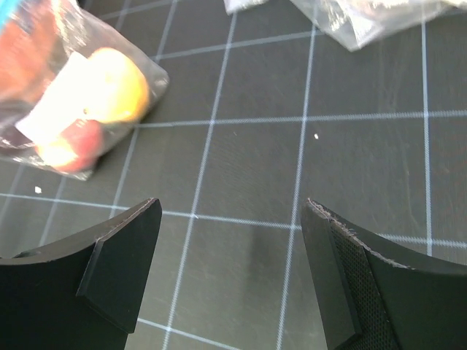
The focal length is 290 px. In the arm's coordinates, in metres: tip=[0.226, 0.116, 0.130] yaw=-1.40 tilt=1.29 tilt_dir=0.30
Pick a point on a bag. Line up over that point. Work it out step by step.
Bag: at (78, 85)
Spot straight below the gripper: (283, 243)
Gap right in the picture ≈ -0.191 m
Gap up in the picture ≈ 0.162 m
Picture right, in the arm's axes = (cos(yaw), sin(yaw)) = (cos(-1.40), sin(-1.40)) = (0.170, -0.985)
Picture up, in the arm's axes = (-sin(yaw), cos(yaw)) = (0.985, 0.170)
Move = gap right × picture right + gap up × picture up = -0.191 × (0.170, -0.985) + 0.162 × (0.985, 0.170) = (0.127, 0.216) m
Target = tip + move = (0.226, 0.116) + (0.127, 0.216) = (0.353, 0.332) m
Distance to move = √(0.127² + 0.216²) = 0.251 m
Lined up before the move (within 0.02 m)? 0.251 ≥ 0.02, so no
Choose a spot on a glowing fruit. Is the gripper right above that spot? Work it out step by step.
Glowing fruit: at (75, 151)
Spot straight below the gripper: (283, 243)
Gap right in the picture ≈ -0.220 m
Gap up in the picture ≈ 0.105 m
Picture right, in the arm's axes = (cos(yaw), sin(yaw)) = (cos(-1.40), sin(-1.40)) = (0.170, -0.985)
Picture up, in the arm's axes = (-sin(yaw), cos(yaw)) = (0.985, 0.170)
Move = gap right × picture right + gap up × picture up = -0.220 × (0.170, -0.985) + 0.105 × (0.985, 0.170) = (0.066, 0.235) m
Target = tip + move = (0.226, 0.116) + (0.066, 0.235) = (0.292, 0.351) m
Distance to move = √(0.066² + 0.235²) = 0.244 m
Lined up (within 0.02 m)? 0.244 ≥ 0.02, so no
